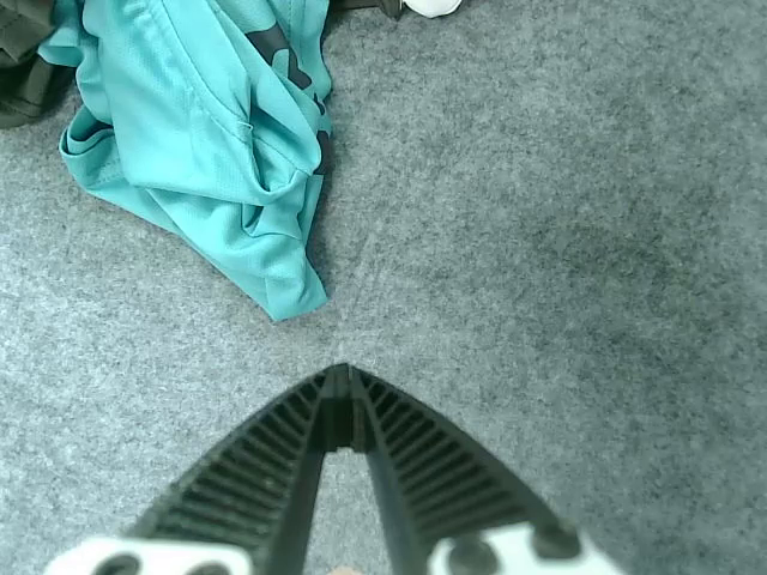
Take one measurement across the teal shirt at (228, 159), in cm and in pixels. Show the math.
True size ~ 12.0 cm
Endpoints: (65, 159), (321, 159)
Apparent size = 321 - 65 = 256 px
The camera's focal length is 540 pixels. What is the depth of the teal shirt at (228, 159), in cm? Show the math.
Depth = focal length * true size / apparent size = 540 * 12.0 / 256 = 25.3 cm
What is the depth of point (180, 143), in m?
0.24
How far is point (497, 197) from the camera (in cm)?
26.7
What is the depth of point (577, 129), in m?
0.27
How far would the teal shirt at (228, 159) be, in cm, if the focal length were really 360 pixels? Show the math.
Depth = focal length * true size / apparent size = 360 * 12.0 / 256 = 16.9 cm
